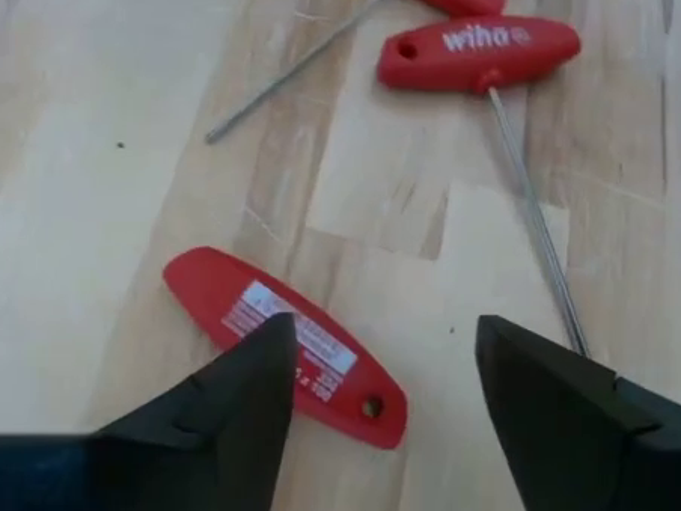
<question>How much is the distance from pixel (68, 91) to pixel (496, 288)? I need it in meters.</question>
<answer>Approximately 0.155 m.</answer>
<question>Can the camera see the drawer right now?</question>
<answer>No.</answer>
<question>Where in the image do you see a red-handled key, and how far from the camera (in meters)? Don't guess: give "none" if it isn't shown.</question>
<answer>(341, 385), 0.126 m</answer>
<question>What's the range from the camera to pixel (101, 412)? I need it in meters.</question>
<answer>Approximately 0.129 m.</answer>
